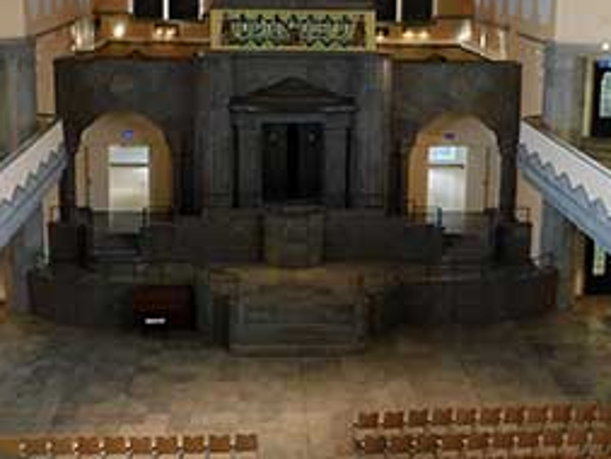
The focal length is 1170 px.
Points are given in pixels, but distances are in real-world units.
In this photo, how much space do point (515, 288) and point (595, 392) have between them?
4.01m

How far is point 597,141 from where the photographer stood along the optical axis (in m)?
26.2

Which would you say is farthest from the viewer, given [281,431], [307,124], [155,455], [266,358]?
[307,124]

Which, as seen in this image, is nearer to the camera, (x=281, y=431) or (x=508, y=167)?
(x=281, y=431)

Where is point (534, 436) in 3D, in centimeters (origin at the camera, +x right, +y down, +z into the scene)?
(320, 287, 1652)

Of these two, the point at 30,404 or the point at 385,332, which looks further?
the point at 385,332

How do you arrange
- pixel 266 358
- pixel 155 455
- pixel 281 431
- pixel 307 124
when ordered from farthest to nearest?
1. pixel 307 124
2. pixel 266 358
3. pixel 281 431
4. pixel 155 455

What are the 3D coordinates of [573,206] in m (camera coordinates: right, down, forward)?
(4.86, -0.42, 21.19)

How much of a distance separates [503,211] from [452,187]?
6.15 m

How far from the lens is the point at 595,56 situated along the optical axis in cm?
2263

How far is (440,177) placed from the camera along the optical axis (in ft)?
110

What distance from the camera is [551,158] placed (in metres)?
22.7

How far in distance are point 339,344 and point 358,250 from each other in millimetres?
3530

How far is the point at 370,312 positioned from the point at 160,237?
201 inches

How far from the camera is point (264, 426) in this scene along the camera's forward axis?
19159mm

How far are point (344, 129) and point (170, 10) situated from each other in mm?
8055

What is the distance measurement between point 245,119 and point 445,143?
631 cm

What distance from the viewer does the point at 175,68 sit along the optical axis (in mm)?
26124

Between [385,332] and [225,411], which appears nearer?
[225,411]

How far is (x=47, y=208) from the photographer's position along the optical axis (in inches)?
1031

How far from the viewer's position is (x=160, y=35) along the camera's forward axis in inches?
1228

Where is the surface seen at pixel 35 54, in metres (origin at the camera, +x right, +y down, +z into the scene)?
(-5.42, -3.51, 23.30)

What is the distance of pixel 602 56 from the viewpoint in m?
22.6
